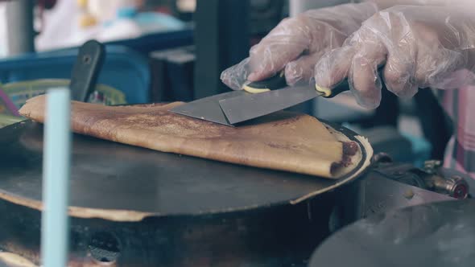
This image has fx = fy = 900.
What's the distance from my viewpoint to the spatula blade at (x=264, y=103)? Reply in plain English. The depth is 1007 mm.
how long is the folded crepe at (x=217, y=139)
Reply in plain English. Probably 368 mm.
Need depth of the folded crepe at (x=217, y=139) from the camera. Reply in plain English. Maybe 943 mm.
